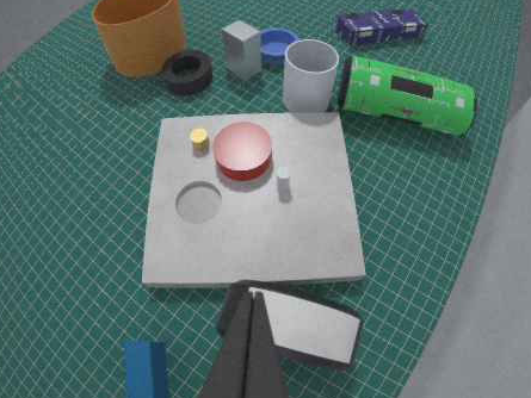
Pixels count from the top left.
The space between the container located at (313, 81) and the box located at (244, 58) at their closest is 4cm.
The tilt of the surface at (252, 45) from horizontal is 90 deg.
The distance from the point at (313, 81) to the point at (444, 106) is 12cm.
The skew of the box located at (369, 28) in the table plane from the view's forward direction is 71 deg.
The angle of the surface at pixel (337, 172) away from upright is 90 deg.
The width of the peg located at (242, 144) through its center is 5cm.
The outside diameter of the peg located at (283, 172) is 1cm.
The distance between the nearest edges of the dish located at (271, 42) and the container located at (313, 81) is 3cm.
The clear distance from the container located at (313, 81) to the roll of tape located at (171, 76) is 8cm.
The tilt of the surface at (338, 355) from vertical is 51 deg.
